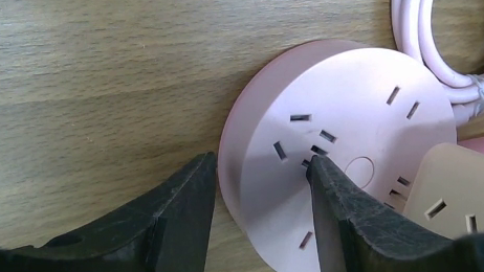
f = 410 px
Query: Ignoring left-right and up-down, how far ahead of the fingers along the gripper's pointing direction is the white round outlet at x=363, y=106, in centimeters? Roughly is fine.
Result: 2 centimeters
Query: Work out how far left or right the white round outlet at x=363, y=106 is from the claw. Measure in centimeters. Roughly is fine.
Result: Right: 4 centimeters
